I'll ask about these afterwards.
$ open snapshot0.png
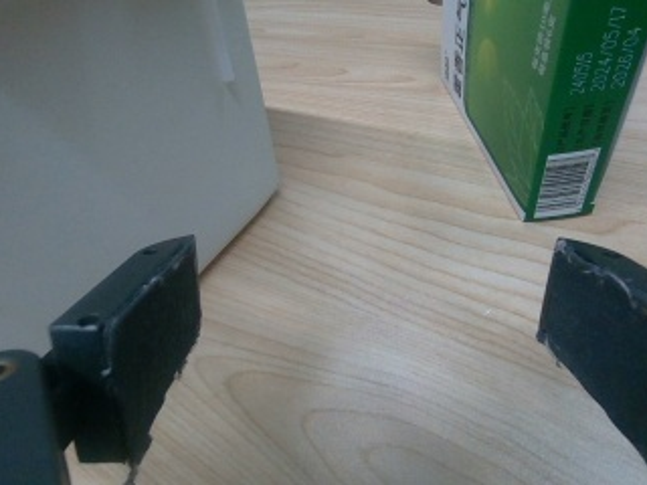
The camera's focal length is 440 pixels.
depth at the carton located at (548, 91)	14.2 cm
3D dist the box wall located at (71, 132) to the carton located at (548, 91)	14.4 cm
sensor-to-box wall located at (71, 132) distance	11.6 cm
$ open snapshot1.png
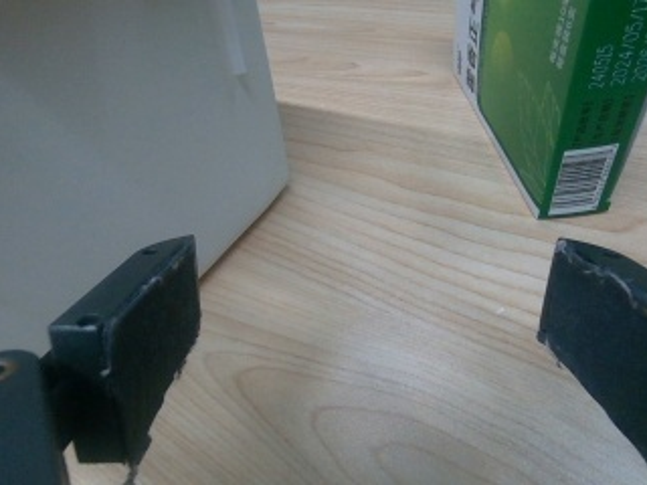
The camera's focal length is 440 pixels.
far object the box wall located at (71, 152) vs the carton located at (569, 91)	The carton
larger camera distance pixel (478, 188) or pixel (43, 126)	Pixel (478, 188)
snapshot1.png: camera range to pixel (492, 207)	18.8 cm
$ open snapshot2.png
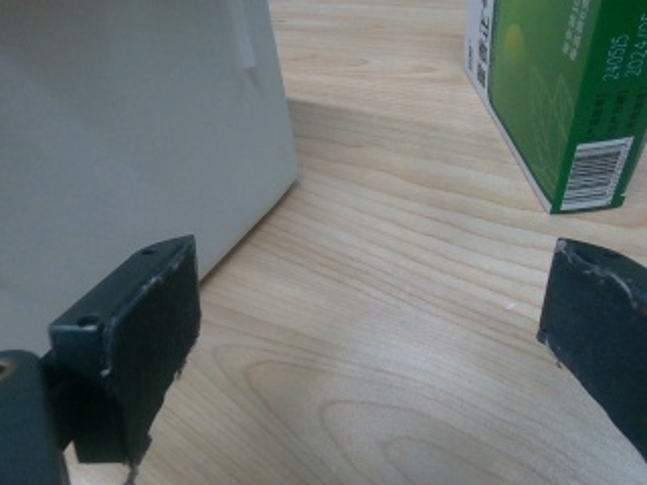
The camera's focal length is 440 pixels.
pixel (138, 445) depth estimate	7.1 cm
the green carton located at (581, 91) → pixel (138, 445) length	15.4 cm
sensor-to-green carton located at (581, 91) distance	13.9 cm
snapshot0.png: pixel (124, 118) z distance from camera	12.9 cm
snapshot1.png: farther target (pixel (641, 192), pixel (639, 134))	Pixel (639, 134)
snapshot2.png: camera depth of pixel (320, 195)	20.7 cm
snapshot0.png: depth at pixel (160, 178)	14.8 cm
